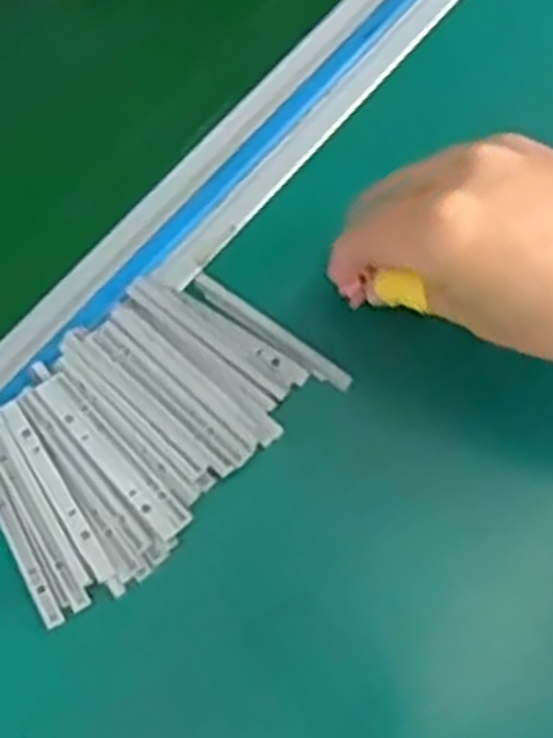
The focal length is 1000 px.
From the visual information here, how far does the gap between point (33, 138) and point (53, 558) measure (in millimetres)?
278

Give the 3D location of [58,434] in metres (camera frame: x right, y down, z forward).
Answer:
(-0.079, 0.023, 0.369)

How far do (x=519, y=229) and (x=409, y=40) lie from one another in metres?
0.177

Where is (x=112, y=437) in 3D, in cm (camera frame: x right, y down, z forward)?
(-5.9, 2.4, 36.8)

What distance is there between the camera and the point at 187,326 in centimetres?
38.3

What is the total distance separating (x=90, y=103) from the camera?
0.555 metres

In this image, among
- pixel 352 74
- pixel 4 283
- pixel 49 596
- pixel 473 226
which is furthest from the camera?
pixel 4 283

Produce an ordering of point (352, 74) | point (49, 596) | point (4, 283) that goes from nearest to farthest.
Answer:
point (49, 596) < point (352, 74) < point (4, 283)

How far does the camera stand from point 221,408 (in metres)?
0.367

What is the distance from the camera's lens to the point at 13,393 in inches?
14.84

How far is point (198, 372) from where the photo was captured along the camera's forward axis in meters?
0.371

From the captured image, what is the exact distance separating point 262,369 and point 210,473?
4.5 cm

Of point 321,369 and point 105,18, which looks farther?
point 105,18

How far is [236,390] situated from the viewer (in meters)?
0.372

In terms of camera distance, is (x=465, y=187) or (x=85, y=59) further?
(x=85, y=59)

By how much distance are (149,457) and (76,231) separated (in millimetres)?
221

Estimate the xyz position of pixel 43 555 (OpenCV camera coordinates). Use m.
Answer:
(-0.081, 0.064, 0.358)

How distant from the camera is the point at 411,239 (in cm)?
31.0

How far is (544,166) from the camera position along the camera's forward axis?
0.314m

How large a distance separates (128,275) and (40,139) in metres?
0.189

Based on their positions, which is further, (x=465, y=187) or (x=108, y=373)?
(x=108, y=373)

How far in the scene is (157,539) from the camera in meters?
0.357
